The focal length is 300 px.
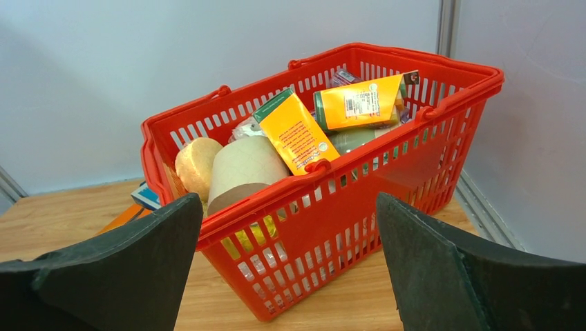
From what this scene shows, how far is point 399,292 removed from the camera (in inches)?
4.67

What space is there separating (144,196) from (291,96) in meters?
0.463

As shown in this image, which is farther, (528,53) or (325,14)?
(325,14)

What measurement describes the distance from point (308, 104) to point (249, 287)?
380 millimetres

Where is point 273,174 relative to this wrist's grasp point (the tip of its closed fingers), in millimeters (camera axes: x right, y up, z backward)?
(-15, 4, -232)

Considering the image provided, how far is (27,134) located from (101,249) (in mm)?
947

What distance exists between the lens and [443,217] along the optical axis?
506 millimetres

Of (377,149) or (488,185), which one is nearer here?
(377,149)

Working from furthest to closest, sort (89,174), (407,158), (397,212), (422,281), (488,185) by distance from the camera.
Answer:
(89,174), (488,185), (407,158), (397,212), (422,281)

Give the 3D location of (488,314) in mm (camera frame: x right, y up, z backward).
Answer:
(45, -34, -67)

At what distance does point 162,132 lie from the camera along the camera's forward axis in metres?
0.493

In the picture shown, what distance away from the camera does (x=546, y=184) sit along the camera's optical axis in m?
0.402

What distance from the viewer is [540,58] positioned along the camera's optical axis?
38.4cm

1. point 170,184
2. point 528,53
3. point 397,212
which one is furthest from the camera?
point 528,53

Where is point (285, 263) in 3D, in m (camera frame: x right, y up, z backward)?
(-0.005, -0.119, -0.353)

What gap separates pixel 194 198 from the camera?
14.0cm

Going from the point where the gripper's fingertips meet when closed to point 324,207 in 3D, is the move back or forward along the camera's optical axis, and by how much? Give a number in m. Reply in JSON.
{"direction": "forward", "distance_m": 0.180}

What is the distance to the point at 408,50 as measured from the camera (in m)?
0.503

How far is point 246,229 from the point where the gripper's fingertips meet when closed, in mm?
152

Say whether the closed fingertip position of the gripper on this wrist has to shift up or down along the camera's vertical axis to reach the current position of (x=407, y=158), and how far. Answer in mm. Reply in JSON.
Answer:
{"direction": "up", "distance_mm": 25}

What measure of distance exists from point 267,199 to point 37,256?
0.656 m

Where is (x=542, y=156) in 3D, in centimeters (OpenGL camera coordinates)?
(34.7, 1.0, -40.4)

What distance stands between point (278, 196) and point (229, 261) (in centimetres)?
9.1

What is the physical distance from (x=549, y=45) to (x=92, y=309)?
0.510 meters

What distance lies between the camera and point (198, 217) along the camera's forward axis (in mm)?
144

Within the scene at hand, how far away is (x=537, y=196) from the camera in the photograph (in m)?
0.421

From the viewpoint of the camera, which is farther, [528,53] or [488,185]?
[488,185]
